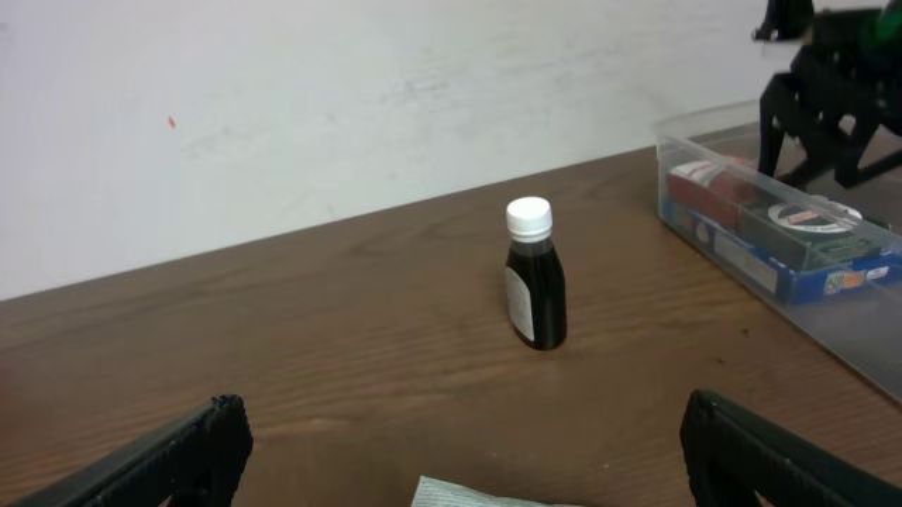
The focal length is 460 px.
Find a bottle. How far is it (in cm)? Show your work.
Pixel: (533, 273)
Edges: (506, 275), (563, 272)
Apparent size = √((563 - 506)² + (275 - 272)²) = 57 px
Real size ≈ 4.0 cm
Depth = focal length × real size / apparent size = 460 × 4.0 / 57 = 32.3 cm
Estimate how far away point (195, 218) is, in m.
0.578
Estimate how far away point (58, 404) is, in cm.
38.6
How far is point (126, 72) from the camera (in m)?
0.489
